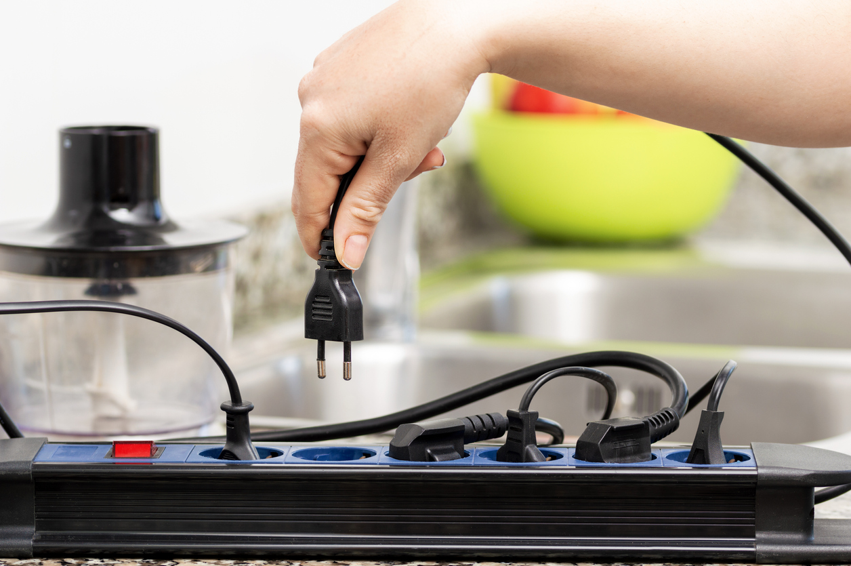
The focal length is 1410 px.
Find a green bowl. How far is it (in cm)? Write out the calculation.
Location: (602, 175)
Edges: (476, 162), (730, 190)
Size in pixels = √((730 - 476)² + (190 - 162)²) = 256 px
Actual size ≈ 27.8 cm
Distance = focal length · actual size / size in pixels = 1410 · 27.8 / 256 = 153.1 cm
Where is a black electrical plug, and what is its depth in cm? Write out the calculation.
Location: (333, 296)
Edges: (322, 378), (342, 175)
Size in pixels = √((342 - 322)² + (378 - 175)²) = 204 px
Actual size ≈ 8.5 cm
Distance = focal length · actual size / size in pixels = 1410 · 8.5 / 204 = 58.8 cm
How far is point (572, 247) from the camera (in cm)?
163.9
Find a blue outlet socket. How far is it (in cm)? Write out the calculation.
Location: (215, 450)
Edges: (186, 458), (286, 455)
Size in pixels = √((286 - 186)² + (458 - 455)²) = 100 px
Actual size ≈ 4.2 cm
Distance = focal length · actual size / size in pixels = 1410 · 4.2 / 100 = 59.2 cm
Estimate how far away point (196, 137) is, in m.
1.070
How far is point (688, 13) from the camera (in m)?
0.557
